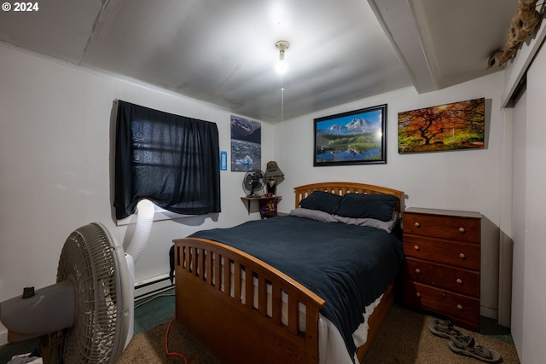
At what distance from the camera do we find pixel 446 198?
2.22 m

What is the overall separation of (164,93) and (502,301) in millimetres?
3991

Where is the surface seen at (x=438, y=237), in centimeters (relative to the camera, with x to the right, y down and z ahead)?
(145, 49, 189)

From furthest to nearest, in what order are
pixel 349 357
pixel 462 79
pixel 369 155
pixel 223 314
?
pixel 369 155, pixel 462 79, pixel 223 314, pixel 349 357

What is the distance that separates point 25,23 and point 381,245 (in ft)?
10.1

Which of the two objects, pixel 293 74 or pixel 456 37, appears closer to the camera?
pixel 456 37

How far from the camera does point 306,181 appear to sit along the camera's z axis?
343cm

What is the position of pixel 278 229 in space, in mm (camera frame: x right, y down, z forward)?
(57, 489, 2201)

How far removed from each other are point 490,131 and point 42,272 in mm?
4192

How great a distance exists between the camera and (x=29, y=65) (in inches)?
70.0

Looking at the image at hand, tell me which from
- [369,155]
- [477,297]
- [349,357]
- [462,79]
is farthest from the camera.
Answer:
[369,155]

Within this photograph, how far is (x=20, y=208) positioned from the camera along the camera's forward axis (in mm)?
1747

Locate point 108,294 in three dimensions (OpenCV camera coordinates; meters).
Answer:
(-0.42, 0.29, 0.54)

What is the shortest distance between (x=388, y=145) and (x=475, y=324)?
1.84 meters

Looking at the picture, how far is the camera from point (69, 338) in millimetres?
595

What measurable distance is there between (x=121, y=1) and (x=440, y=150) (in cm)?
292

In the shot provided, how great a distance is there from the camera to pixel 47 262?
6.10 ft

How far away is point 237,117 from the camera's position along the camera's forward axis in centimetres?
338

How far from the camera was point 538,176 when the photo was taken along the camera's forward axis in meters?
1.13

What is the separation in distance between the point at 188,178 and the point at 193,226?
655 mm

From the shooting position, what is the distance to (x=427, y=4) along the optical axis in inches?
50.3

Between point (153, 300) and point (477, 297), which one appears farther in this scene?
point (153, 300)
